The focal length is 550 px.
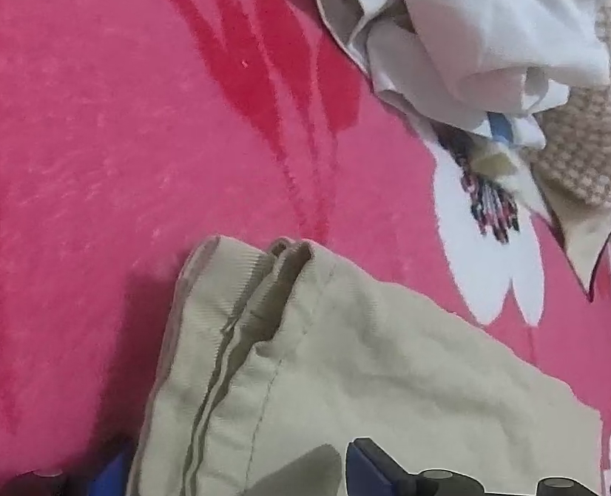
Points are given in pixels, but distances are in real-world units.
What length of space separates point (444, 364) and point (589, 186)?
0.331m

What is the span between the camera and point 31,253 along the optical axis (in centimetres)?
12.9

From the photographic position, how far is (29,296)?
126 mm

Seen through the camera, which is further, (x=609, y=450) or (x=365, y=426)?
(x=609, y=450)

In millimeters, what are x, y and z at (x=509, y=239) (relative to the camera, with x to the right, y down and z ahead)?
(146, -9, 376)

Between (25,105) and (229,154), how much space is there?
75 mm

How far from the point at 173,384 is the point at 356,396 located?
65 millimetres

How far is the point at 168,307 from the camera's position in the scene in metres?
0.156

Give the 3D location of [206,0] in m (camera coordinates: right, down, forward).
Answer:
(-0.038, -0.103, 0.207)

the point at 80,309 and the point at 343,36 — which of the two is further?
the point at 343,36

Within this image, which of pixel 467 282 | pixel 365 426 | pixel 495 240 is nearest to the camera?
pixel 365 426

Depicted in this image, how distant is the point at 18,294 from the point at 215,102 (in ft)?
0.338

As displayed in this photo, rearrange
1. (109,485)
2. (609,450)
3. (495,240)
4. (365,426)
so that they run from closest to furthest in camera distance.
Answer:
(109,485) < (365,426) < (495,240) < (609,450)

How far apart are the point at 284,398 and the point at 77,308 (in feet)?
0.196

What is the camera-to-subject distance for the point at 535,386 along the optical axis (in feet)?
0.839

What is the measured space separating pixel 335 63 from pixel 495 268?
0.168m

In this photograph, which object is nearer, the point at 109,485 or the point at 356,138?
the point at 109,485

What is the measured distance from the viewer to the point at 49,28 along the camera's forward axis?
5.86 inches

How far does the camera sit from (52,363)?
0.126 meters

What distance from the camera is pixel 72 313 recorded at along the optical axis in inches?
5.25

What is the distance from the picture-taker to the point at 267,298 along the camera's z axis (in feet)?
0.450

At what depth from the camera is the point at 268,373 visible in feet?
0.438

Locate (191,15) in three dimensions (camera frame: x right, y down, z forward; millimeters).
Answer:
(-42, -92, 198)
